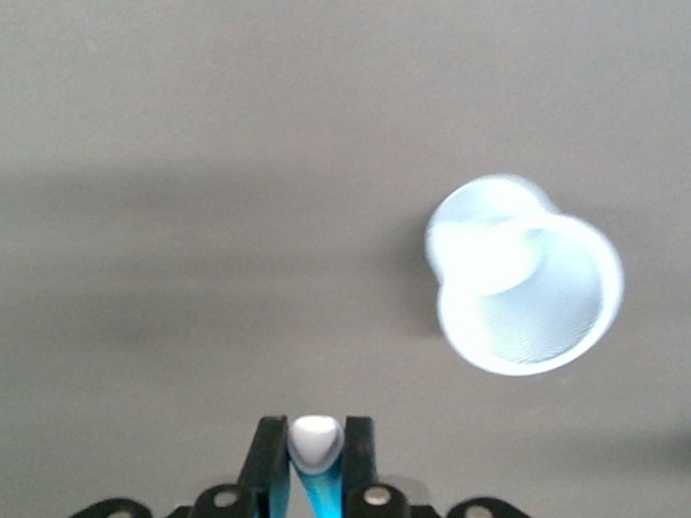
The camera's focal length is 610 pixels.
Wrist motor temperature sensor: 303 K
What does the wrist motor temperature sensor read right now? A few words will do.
303 K

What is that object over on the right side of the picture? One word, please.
Cup

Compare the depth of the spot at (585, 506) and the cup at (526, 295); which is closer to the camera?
The cup at (526, 295).

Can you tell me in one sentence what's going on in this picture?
A white cup is on a plain grey surface, with a black gripper at the bottom edge and a white-tipped blue object between its fingers.

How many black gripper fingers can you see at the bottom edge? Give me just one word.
Two

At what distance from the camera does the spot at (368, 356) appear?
Around 43.4 cm.

